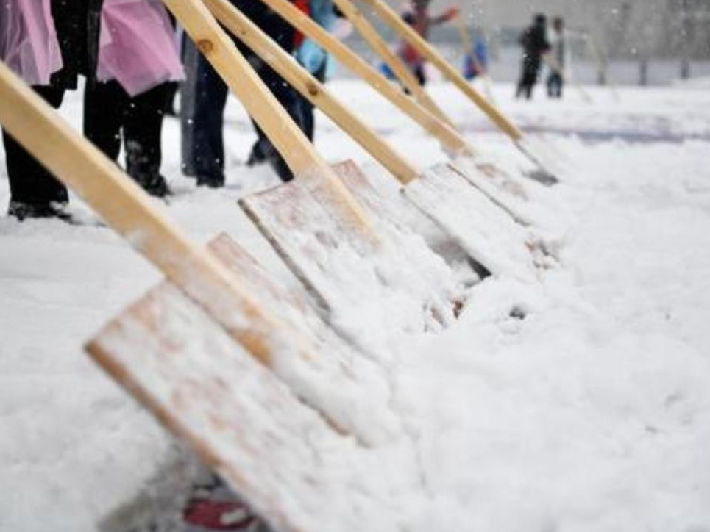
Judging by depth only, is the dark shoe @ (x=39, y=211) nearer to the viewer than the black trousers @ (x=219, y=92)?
Yep.

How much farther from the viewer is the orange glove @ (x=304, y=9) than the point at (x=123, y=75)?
Approx. 0.75 metres.

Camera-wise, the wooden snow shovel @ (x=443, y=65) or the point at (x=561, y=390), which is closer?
The point at (x=561, y=390).

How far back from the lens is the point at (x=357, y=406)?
Approx. 2.47 metres.

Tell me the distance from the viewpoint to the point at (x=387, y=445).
Approx. 2.46 metres.

